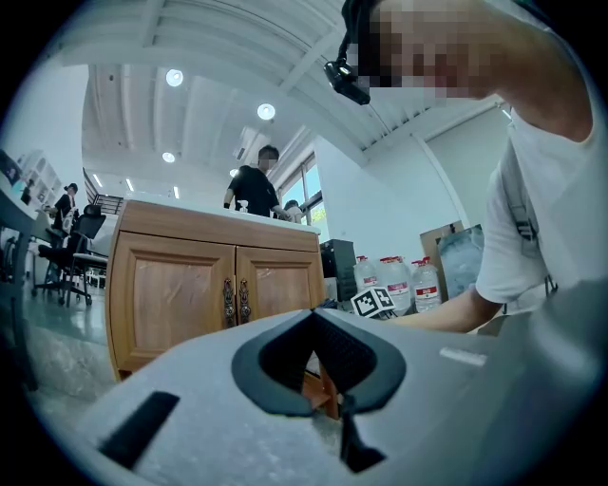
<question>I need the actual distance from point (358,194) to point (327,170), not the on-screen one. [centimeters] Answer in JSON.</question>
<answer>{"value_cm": 128.2}</answer>
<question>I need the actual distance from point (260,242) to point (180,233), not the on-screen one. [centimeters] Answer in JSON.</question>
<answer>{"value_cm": 19.5}</answer>
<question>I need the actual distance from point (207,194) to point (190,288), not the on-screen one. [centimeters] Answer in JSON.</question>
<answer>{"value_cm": 746.1}</answer>
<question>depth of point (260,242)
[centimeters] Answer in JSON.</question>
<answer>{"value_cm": 37.5}</answer>
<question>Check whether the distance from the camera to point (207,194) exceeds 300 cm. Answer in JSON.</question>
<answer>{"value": true}</answer>
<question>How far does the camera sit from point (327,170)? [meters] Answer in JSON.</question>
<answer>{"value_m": 3.496}</answer>
